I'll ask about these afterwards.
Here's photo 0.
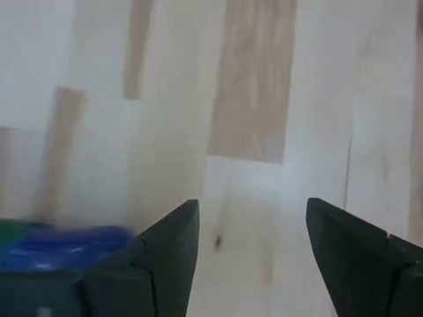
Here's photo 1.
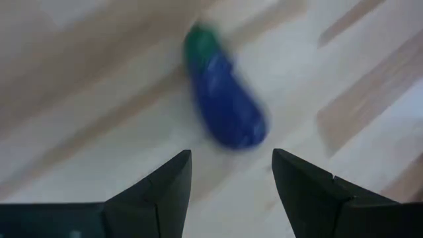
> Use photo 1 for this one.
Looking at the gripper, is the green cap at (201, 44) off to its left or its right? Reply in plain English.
Left, that's it.
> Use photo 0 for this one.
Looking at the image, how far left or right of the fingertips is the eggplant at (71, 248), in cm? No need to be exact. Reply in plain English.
Around 8cm left.
